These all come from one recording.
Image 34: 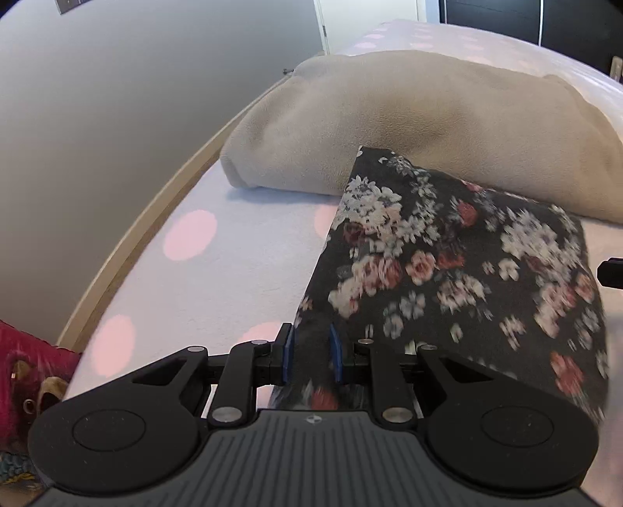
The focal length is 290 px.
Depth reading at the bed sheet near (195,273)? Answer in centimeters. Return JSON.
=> {"answer_cm": 26.7}
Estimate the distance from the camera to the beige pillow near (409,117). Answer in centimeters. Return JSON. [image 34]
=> {"answer_cm": 28.1}
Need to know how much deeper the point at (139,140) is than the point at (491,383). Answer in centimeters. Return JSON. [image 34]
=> {"answer_cm": 109.6}
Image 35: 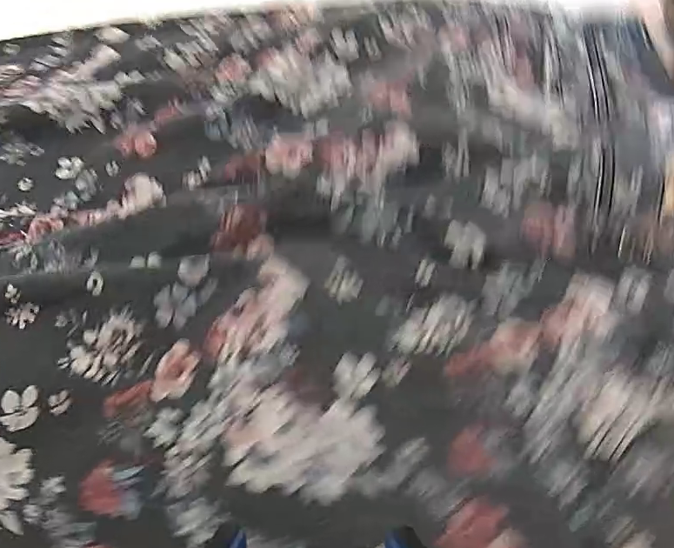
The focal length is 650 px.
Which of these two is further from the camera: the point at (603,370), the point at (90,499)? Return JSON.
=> {"answer": "point at (603,370)"}
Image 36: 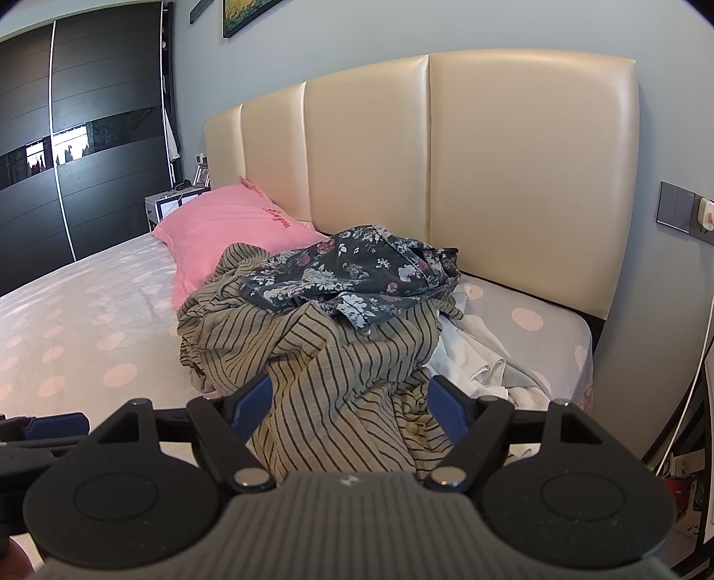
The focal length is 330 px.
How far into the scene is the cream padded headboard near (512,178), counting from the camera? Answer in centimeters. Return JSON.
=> {"answer_cm": 58.3}
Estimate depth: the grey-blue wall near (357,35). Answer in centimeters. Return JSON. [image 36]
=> {"answer_cm": 77.7}
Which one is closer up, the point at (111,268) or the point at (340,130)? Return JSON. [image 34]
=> {"answer": "point at (340,130)"}
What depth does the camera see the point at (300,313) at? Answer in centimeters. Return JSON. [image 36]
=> {"answer_cm": 34.1}
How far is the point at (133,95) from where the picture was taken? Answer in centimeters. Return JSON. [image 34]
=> {"answer_cm": 102.7}
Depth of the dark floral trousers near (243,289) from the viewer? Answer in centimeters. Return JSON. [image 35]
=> {"answer_cm": 24.7}
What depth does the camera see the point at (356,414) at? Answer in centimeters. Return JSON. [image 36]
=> {"answer_cm": 31.0}
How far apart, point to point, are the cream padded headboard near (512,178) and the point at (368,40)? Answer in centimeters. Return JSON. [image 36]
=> {"answer_cm": 61.0}
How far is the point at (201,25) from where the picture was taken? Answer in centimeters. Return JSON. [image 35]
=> {"answer_cm": 42.0}
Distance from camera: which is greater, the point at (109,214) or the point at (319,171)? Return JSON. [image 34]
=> {"answer": "point at (109,214)"}
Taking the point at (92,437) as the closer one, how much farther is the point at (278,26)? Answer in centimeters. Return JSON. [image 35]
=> {"answer_cm": 18.7}
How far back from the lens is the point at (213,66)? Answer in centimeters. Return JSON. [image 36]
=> {"answer_cm": 139.6}
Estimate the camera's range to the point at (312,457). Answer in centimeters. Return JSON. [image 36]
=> {"answer_cm": 28.2}
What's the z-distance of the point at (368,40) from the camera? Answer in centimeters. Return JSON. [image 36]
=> {"answer_cm": 75.8}
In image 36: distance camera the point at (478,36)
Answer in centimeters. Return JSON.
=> {"answer_cm": 55.4}
